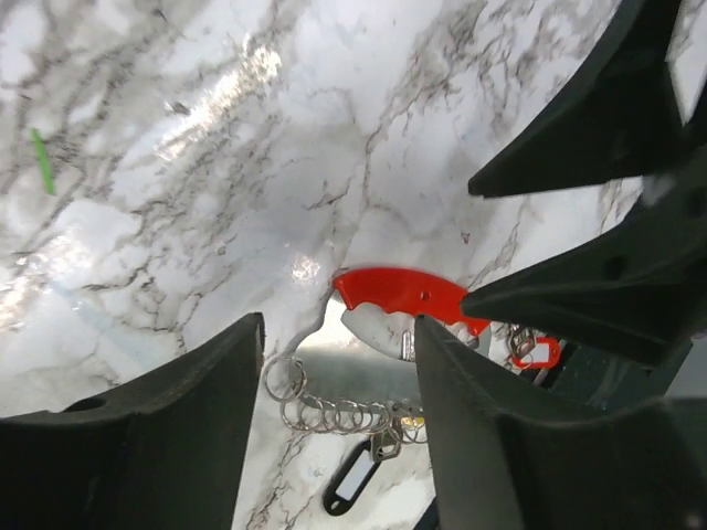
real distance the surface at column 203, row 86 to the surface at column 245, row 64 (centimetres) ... 2.5
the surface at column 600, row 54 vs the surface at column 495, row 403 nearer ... surface at column 495, row 403
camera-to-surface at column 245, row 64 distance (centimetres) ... 21.6
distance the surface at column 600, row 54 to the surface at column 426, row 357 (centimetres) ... 13.3
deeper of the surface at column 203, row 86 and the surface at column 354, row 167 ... surface at column 354, row 167
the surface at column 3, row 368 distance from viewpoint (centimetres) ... 18.1
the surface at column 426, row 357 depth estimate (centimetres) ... 12.6
